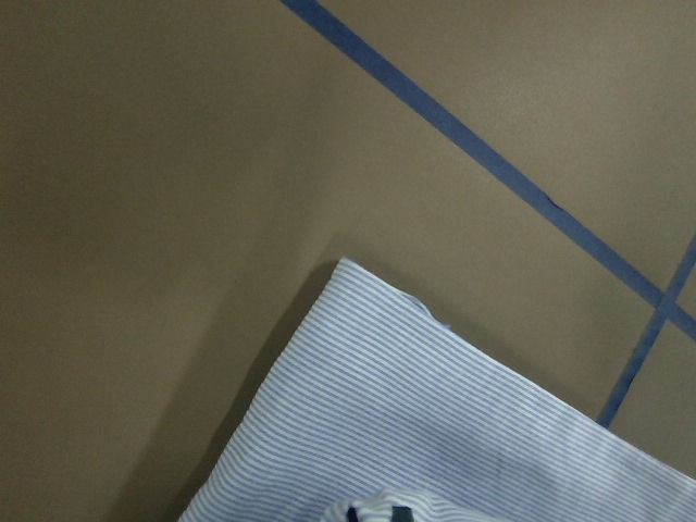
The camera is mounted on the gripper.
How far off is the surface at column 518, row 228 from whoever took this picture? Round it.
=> 25 centimetres
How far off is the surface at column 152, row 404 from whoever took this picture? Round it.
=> 20 centimetres
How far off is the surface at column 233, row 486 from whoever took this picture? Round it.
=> 20 centimetres
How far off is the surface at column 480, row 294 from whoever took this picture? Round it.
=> 24 centimetres
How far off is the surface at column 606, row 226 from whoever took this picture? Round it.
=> 26 centimetres
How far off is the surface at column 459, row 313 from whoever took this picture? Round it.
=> 24 centimetres
